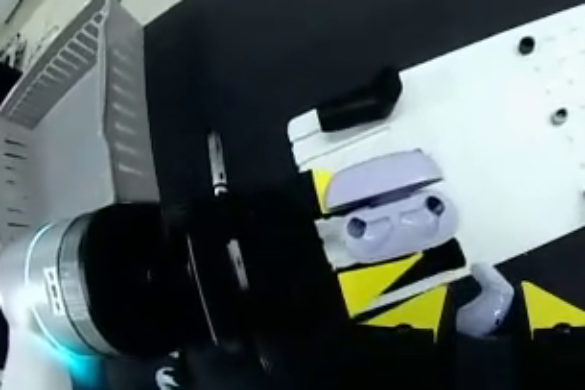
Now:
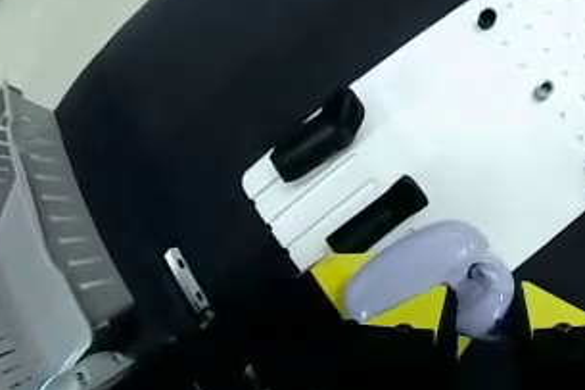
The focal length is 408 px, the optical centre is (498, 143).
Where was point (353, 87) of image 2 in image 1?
[401, 74]
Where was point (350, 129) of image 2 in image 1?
[388, 104]
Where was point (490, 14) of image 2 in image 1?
[529, 42]
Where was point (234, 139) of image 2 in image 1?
[290, 93]
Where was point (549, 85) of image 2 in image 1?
[565, 113]
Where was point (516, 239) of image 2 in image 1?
[505, 238]
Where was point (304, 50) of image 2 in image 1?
[370, 36]
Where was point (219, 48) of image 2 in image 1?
[301, 16]
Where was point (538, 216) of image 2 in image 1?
[527, 223]
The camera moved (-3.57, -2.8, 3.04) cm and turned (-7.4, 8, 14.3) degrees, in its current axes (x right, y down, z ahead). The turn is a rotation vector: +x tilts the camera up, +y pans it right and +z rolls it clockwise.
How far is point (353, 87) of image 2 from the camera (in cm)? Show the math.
Same point in image 1: (401, 74)
Lens distortion: too large to triangulate
Estimated depth ≈ 24.8 cm
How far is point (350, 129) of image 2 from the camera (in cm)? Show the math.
Same point in image 1: (388, 104)
Lens distortion: too large to triangulate
Estimated depth ≈ 22.1 cm
